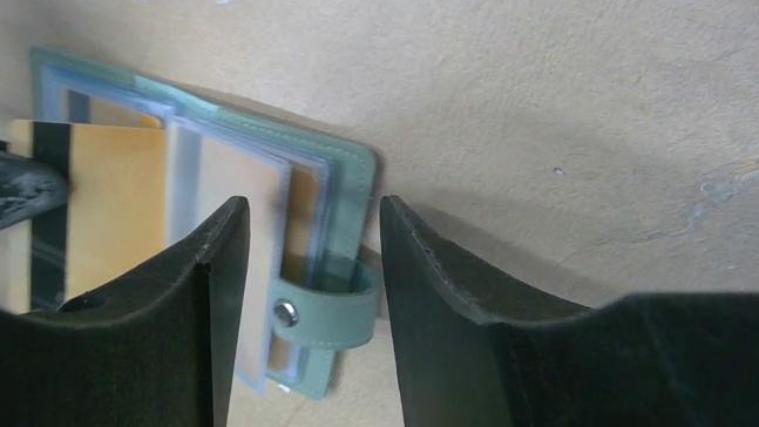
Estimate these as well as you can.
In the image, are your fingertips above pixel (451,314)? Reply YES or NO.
YES
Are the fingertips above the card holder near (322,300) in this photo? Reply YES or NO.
YES
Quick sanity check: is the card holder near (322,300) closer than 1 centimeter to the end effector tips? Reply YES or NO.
NO
